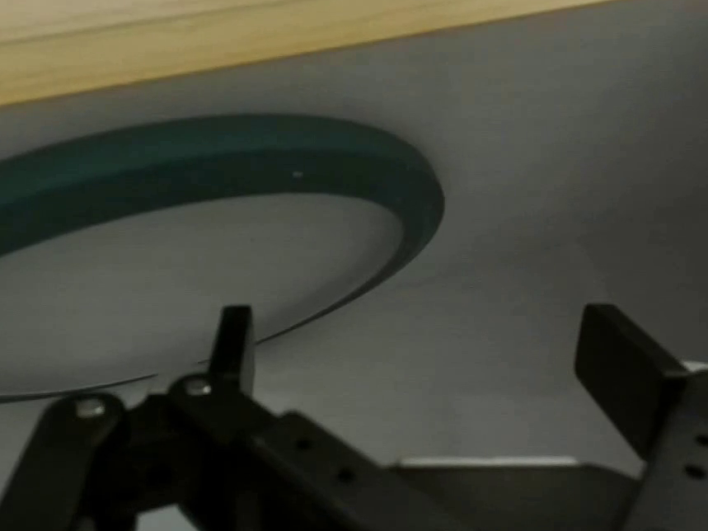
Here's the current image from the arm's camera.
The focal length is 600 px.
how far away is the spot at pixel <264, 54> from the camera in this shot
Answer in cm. 14.9 centimetres
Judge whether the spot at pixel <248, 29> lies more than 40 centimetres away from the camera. No
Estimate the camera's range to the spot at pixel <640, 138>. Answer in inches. 11.7 inches
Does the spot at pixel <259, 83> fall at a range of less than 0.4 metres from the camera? Yes
